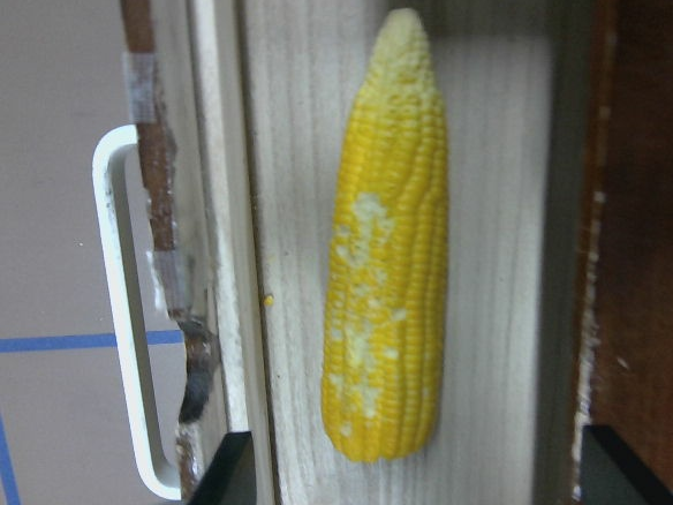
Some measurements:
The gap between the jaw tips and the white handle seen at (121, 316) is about 14.3 centimeters.
